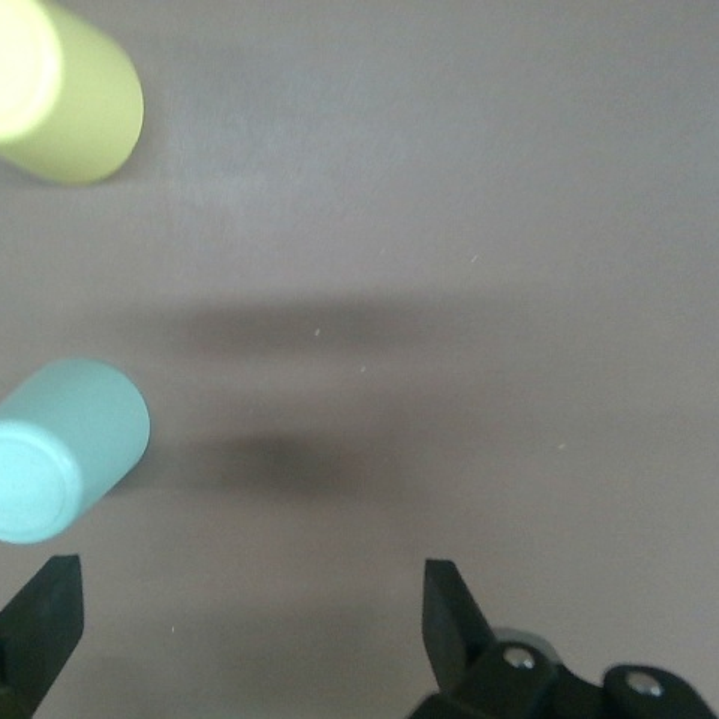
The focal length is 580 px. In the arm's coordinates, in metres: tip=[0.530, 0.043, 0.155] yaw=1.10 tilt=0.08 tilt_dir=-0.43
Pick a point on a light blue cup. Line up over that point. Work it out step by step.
Light blue cup: pixel (69, 433)
Going straight down, the gripper lands at: (273, 413)
Gap right in the picture ≈ -0.086 m
Gap up in the picture ≈ 0.012 m, ignoring height (the point only appears below the landing spot because of the viewpoint)
Picture right, in the arm's axes = (cos(yaw), sin(yaw)) = (cos(1.10), sin(1.10)) = (0.454, 0.891)
Picture up, in the arm's axes = (-sin(yaw), cos(yaw)) = (-0.891, 0.454)
Move = gap right * picture right + gap up * picture up = -0.086 * (0.454, 0.891) + 0.012 * (-0.891, 0.454) = (-0.050, -0.071) m
New position = tip + move = (0.530, 0.043) + (-0.050, -0.071) = (0.480, -0.028) m
Distance to move = sqrt((-0.050)^2 + (-0.071)^2) = 0.087 m
Already lined up (within 0.02 m)? 0.087 >= 0.02, so no
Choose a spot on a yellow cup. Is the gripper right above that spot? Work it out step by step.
Yellow cup: pixel (21, 78)
Going straight down, the gripper lands at: (273, 413)
Gap right in the picture ≈ -0.086 m
Gap up in the picture ≈ 0.151 m
Picture right, in the arm's axes = (cos(yaw), sin(yaw)) = (cos(1.10), sin(1.10)) = (0.454, 0.891)
Picture up, in the arm's axes = (-sin(yaw), cos(yaw)) = (-0.891, 0.454)
Move = gap right * picture right + gap up * picture up = -0.086 * (0.454, 0.891) + 0.151 * (-0.891, 0.454) = (-0.174, -0.008) m
New position = tip + move = (0.530, 0.043) + (-0.174, -0.008) = (0.356, 0.035) m
Distance to move = sqrt((-0.174)^2 + (-0.008)^2) = 0.174 m
Lined up (within 0.02 m)? 0.174 >= 0.02, so no
